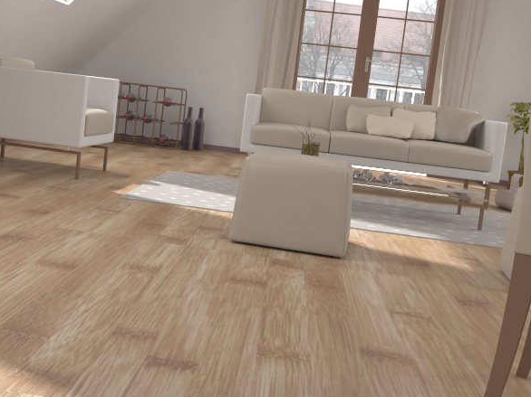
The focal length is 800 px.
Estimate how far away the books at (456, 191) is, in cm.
492.8
